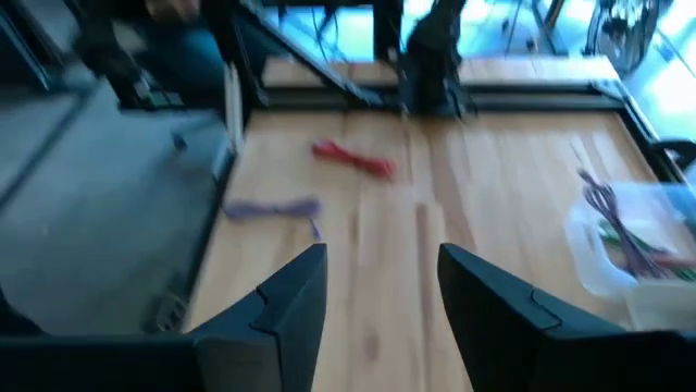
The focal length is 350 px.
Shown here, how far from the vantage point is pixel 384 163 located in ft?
2.006

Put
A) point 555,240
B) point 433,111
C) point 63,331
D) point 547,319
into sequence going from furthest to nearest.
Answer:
point 63,331
point 433,111
point 555,240
point 547,319

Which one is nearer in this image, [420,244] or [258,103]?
[420,244]

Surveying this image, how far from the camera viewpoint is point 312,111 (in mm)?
723

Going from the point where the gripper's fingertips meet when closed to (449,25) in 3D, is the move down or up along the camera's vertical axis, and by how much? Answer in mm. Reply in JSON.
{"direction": "up", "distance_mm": 300}

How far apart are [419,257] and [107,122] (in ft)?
7.425

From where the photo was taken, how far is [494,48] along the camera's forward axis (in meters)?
2.364

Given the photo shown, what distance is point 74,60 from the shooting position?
250.4 centimetres

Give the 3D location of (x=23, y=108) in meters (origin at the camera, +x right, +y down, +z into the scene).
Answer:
(-2.083, -0.556, 2.190)

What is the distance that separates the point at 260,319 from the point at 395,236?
488 millimetres

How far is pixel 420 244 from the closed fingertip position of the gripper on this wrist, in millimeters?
435

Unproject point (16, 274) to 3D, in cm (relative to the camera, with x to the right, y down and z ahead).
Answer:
(-142.6, 32.9, 147.1)

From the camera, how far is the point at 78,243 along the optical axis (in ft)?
5.104

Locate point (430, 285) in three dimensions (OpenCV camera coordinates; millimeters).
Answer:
(106, 124, 492)

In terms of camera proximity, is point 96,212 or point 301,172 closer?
point 301,172

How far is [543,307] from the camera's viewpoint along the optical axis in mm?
66

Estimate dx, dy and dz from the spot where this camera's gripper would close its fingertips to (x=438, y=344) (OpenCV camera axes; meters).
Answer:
(0.097, 0.169, 0.336)

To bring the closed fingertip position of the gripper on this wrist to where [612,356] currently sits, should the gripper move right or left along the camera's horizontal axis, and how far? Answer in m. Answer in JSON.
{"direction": "right", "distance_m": 0.022}

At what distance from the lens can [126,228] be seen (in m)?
1.596

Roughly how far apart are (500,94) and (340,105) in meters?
0.329

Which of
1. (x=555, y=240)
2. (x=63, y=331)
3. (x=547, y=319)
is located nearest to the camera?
(x=547, y=319)

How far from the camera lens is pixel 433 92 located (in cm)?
67.6

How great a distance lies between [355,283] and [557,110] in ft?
1.745

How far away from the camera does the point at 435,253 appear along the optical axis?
0.522m

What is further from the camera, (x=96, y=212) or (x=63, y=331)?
(x=96, y=212)

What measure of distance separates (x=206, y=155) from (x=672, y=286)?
6.196 ft
